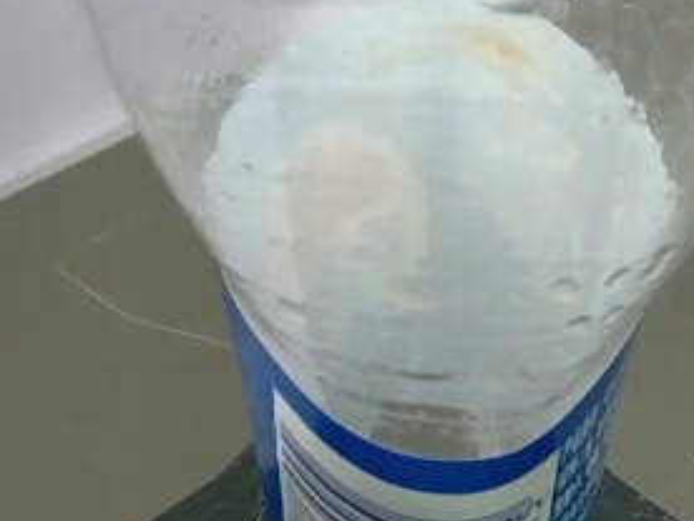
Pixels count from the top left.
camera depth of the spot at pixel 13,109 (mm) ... 760
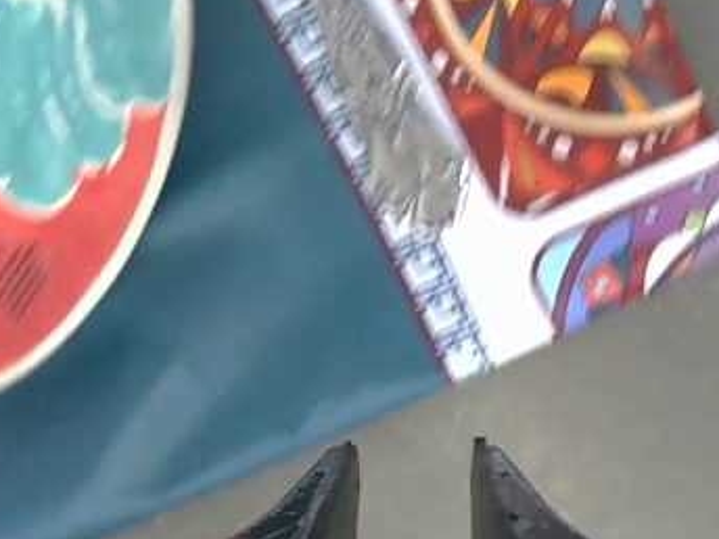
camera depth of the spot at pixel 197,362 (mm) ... 232
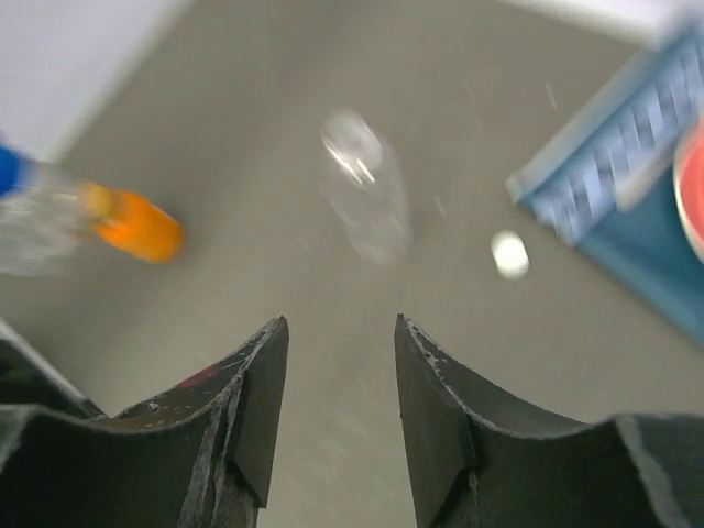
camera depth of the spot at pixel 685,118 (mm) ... 462
